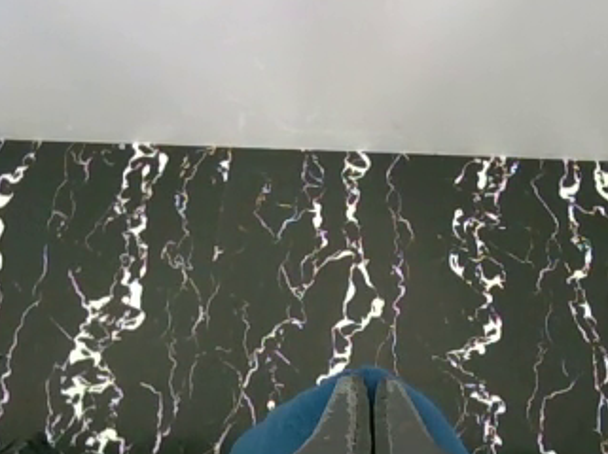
Guess how far the spot at column 122, row 140 is from the lens.
(1) 1391 millimetres
(2) 793 millimetres
2
What is the distance between the camera and the spot at column 57, row 210?
(1) 3152 millimetres
(2) 364 millimetres
(3) 1535 millimetres
(4) 748 millimetres
4
Give the depth of the spot at column 544, row 97 relative to the camera.
(1) 1345 millimetres
(2) 695 millimetres
(3) 359 millimetres
(4) 2602 millimetres
2
Camera distance of the spot at column 36, row 244?
(1) 724 millimetres
(2) 252 millimetres
(3) 427 millimetres
(4) 149 millimetres
1
